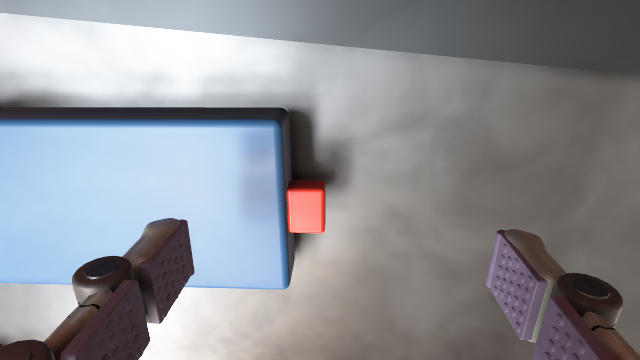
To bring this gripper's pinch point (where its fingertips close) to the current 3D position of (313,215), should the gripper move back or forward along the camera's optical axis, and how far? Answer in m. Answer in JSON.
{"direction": "forward", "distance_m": 0.044}

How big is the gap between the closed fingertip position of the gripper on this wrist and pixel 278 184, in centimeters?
4.9

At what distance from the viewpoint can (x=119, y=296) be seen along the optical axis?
9.7 centimetres

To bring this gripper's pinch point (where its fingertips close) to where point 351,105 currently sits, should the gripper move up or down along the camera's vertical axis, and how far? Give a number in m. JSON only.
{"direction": "up", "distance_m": 0.061}

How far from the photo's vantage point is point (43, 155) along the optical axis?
17.2cm

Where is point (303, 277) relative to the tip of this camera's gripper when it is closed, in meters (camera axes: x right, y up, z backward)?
(-0.016, -0.033, -0.090)

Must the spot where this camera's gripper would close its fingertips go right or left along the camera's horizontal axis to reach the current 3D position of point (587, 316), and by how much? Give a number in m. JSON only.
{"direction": "right", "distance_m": 0.057}

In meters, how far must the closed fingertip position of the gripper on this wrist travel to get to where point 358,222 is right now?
0.075

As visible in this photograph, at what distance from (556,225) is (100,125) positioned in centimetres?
23.1

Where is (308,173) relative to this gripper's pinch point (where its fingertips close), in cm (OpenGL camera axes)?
(-1.3, 2.9, -6.3)

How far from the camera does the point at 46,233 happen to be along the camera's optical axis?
0.619 feet

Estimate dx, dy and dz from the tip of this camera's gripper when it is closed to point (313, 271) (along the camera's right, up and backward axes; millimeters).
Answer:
(-11, -29, -88)

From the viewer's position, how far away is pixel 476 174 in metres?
0.197

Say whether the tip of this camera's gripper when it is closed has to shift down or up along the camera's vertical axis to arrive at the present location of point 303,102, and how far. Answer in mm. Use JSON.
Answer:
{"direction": "up", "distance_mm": 63}

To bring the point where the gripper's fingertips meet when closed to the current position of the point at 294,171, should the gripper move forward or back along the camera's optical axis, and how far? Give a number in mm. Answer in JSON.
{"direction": "forward", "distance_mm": 63}

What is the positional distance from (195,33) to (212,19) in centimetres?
2.1

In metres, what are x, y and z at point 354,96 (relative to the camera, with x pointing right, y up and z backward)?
(0.017, 0.040, -0.184)

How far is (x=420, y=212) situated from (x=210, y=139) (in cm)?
11.5

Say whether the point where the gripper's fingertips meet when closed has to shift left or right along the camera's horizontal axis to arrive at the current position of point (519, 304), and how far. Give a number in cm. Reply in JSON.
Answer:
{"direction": "right", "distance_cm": 5.3}

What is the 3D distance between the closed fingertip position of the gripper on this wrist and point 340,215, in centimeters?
7.3
